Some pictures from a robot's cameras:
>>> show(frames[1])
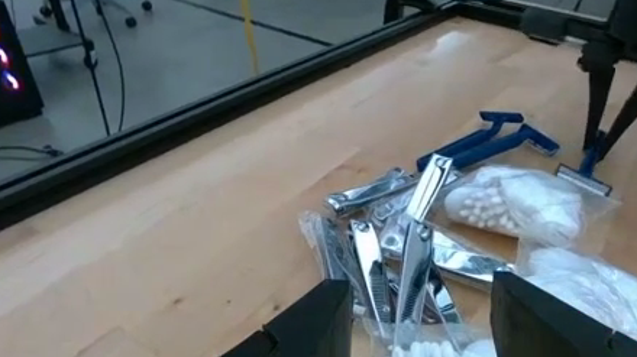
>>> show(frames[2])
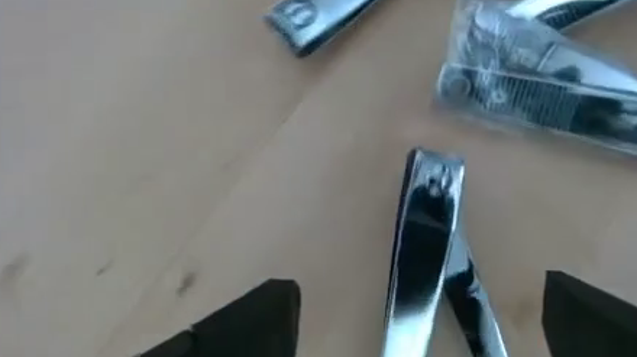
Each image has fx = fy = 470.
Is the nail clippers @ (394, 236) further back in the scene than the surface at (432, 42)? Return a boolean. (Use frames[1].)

False

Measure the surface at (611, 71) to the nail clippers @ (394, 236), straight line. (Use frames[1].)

8.9 inches

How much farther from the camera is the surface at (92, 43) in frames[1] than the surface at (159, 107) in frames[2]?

100.4 inches

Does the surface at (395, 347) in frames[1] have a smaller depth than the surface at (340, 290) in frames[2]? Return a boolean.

False

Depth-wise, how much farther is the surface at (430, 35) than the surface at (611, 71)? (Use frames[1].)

10.7 inches

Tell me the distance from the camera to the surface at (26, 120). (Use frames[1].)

86.0 inches

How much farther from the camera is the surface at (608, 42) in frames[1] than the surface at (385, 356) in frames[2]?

8.3 inches

